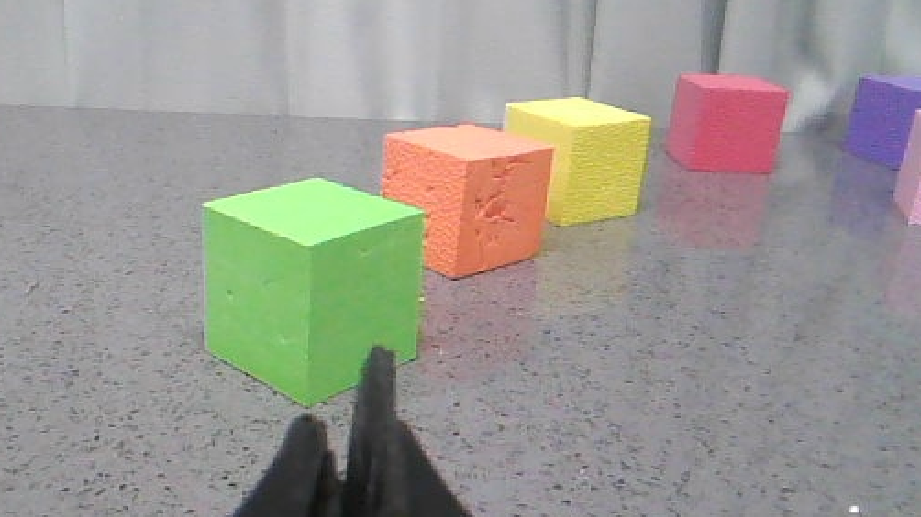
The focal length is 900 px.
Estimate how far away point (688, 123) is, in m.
0.654
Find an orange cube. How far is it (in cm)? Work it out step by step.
Location: (477, 180)
Endpoints: (384, 193), (543, 208)
Apparent size = √((543 - 384)² + (208 - 193)²) = 160 px
Real size ≈ 8.1 cm
Distance = focal length × real size / apparent size = 900 × 8.1 / 160 = 45.6 cm
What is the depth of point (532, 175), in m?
0.446
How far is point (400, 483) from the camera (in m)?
0.098
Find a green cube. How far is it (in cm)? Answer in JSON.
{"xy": [314, 259], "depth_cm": 30.0}
